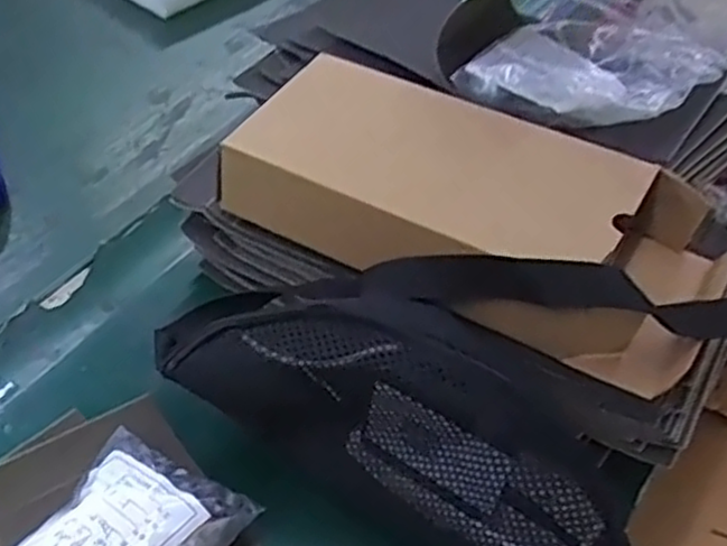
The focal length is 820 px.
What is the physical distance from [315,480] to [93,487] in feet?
0.41

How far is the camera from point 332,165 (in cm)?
60.9

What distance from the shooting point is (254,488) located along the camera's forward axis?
473 mm

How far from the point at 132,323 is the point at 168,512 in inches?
7.74

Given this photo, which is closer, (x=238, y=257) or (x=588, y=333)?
(x=588, y=333)

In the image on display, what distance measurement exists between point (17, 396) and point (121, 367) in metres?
0.07

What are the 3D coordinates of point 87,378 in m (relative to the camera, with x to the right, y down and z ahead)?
(-0.179, 0.068, 0.512)

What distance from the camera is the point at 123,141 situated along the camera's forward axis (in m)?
0.70

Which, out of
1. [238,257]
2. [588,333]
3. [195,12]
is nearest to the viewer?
[588,333]

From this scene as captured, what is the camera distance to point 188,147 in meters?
0.71

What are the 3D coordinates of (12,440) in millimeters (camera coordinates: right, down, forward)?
(-215, 102, 473)

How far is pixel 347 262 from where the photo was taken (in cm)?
51.7

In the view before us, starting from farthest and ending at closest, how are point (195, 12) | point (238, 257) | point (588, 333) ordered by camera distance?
1. point (195, 12)
2. point (238, 257)
3. point (588, 333)

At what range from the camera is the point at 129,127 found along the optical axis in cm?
72.7

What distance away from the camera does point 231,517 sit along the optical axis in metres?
0.41

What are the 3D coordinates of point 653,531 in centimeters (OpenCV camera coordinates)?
(23.9, 21.8, 71.4)

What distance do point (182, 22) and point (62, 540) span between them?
24.37 inches

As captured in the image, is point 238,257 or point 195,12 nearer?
point 238,257

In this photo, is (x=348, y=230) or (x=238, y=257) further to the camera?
(x=238, y=257)

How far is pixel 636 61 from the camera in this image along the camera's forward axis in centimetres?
59.5

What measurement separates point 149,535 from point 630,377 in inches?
10.77

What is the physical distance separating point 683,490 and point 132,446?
487 millimetres

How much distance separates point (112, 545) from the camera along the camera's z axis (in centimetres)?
37.6
